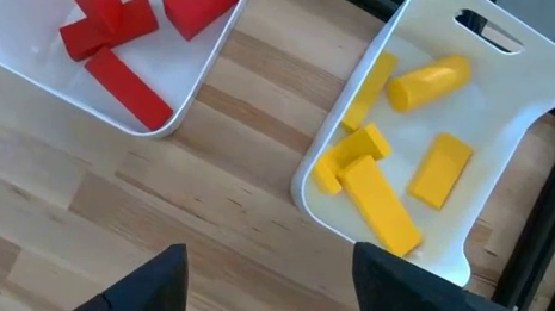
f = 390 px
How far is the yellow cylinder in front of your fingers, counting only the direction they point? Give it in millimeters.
Roughly 244 millimeters.

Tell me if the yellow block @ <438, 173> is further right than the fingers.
Yes.

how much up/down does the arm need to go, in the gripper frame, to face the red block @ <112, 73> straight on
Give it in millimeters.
Up 37 millimeters.

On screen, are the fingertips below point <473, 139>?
Yes.

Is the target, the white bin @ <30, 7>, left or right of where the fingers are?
Left.

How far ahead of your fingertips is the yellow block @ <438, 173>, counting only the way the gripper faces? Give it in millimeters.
Roughly 235 millimeters.

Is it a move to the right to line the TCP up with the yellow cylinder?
Yes.

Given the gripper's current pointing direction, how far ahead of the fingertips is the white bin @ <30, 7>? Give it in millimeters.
Roughly 213 millimeters.

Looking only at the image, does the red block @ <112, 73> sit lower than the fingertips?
No.

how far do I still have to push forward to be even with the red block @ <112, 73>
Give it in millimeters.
Roughly 234 millimeters.

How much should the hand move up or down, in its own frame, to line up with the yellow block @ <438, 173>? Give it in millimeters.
Down 49 millimeters.

